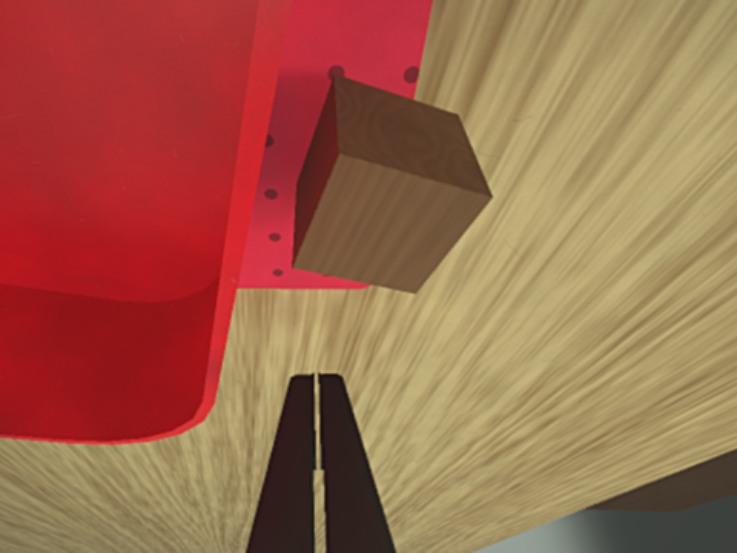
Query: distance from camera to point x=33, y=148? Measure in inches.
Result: 5.7 inches
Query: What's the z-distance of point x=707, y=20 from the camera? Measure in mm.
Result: 144 millimeters
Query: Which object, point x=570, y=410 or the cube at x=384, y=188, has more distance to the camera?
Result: point x=570, y=410
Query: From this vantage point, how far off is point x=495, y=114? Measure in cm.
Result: 16.0 centimeters
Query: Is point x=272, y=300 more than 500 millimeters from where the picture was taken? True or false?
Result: false
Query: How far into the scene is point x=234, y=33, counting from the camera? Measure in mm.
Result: 125 millimeters
